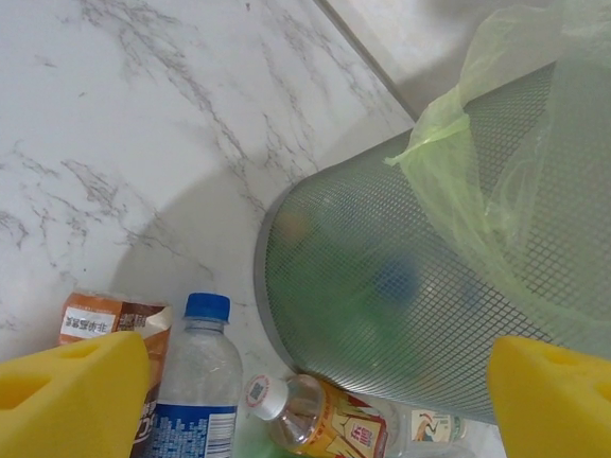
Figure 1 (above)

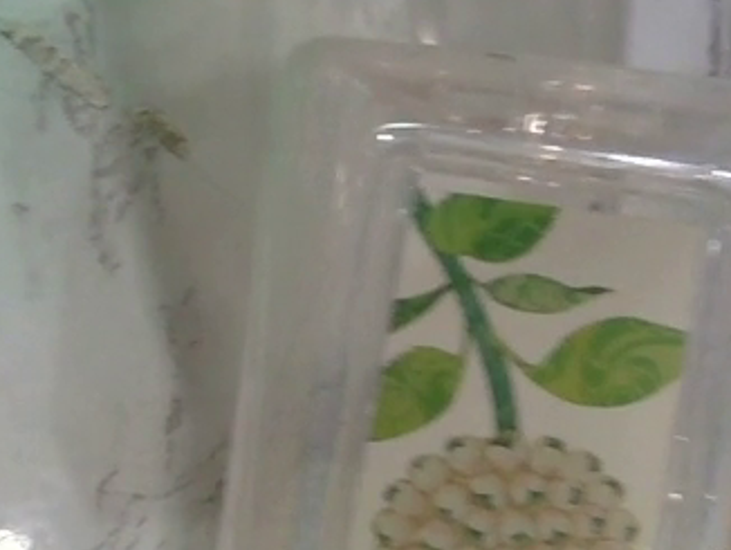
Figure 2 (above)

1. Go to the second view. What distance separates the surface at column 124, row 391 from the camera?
0.140 m.
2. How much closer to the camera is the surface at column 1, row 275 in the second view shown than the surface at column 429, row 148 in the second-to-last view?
0.090 m.
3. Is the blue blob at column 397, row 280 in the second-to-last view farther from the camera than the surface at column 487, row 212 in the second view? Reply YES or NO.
YES.
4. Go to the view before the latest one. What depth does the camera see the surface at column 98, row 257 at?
0.275 m.
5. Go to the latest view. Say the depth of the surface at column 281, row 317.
0.138 m.
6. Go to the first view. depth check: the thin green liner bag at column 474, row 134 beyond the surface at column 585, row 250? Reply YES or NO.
YES.
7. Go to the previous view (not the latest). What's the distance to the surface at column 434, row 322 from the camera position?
0.230 m.
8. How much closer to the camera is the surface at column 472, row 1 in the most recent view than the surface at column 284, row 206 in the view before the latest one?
0.228 m.
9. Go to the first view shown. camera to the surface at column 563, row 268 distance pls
0.166 m.
